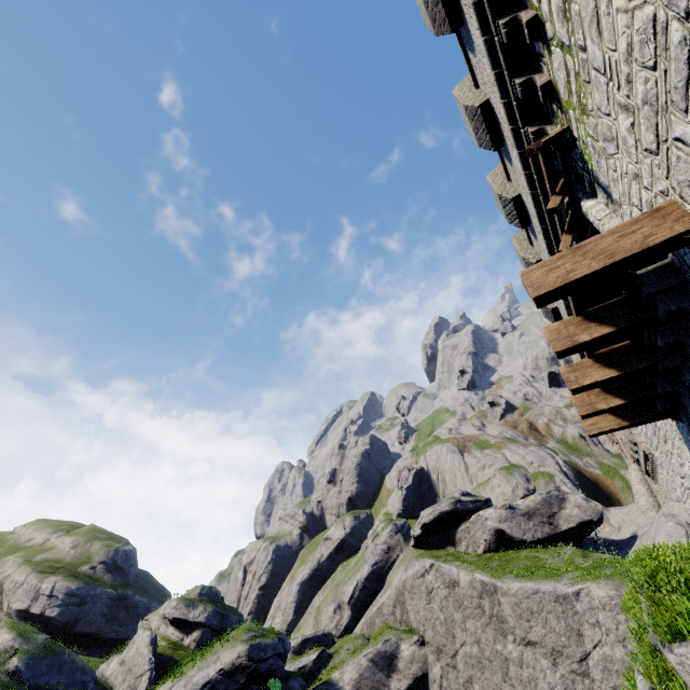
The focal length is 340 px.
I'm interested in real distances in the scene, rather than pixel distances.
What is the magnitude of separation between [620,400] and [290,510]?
80733 mm

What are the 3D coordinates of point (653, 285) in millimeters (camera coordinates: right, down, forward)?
(4323, -837, 4828)

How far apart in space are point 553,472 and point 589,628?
3273cm

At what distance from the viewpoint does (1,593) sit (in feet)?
145

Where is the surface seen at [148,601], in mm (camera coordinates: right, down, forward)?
(-27963, 36390, 49031)

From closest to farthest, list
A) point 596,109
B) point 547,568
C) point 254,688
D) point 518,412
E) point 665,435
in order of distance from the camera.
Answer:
1. point 596,109
2. point 665,435
3. point 254,688
4. point 547,568
5. point 518,412

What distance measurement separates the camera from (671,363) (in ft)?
19.0

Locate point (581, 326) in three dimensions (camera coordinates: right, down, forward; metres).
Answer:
(3.78, -0.30, 5.50)

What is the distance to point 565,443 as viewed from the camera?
6544cm

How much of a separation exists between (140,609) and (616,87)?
66.7m

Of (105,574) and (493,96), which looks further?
(105,574)

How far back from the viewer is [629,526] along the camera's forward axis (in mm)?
39656

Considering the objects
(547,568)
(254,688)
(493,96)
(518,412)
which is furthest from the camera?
(518,412)

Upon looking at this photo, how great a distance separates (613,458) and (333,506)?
54.1 m

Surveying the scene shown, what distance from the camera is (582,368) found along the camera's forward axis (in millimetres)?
6578

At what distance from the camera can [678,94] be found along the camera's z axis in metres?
3.26

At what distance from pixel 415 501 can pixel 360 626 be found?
25.4 m

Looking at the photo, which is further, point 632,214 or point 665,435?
point 665,435

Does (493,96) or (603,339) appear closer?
(603,339)

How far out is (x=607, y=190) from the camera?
5742mm

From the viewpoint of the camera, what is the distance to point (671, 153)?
376cm

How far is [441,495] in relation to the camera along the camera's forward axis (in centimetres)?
6144

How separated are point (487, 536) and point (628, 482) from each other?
115 feet
